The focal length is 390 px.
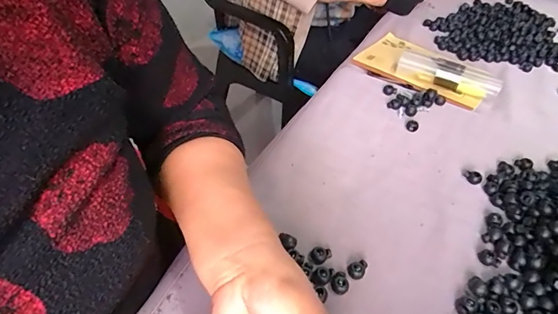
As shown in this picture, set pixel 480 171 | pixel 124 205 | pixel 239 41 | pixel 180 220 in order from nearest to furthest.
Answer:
pixel 124 205
pixel 180 220
pixel 480 171
pixel 239 41

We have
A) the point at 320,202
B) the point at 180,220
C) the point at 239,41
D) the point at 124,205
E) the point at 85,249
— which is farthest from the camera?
the point at 239,41

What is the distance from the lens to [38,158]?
193 mm

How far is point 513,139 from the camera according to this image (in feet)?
1.762

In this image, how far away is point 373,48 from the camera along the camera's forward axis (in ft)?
2.317

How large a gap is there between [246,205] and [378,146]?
25.8 centimetres

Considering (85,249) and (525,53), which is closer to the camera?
(85,249)

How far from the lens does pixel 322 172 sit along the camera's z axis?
1.493 feet

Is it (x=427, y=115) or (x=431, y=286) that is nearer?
(x=431, y=286)

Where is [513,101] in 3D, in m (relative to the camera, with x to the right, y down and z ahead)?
(0.387, -0.091, 0.637)

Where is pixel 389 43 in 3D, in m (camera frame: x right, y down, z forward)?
(0.208, -0.214, 0.728)

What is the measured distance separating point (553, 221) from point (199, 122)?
1.199 ft

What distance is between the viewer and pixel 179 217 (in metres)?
0.312

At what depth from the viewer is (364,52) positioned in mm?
690

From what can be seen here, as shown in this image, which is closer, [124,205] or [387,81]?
[124,205]

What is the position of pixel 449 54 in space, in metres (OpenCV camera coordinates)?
(0.320, -0.191, 0.723)

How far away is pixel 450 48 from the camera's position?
72.8cm

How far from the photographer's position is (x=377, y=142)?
502 millimetres

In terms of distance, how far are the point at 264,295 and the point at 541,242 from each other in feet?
1.026

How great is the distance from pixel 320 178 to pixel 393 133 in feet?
0.461

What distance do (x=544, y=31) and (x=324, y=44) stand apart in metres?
0.467

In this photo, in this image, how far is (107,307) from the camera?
0.760 feet

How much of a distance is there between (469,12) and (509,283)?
2.273ft
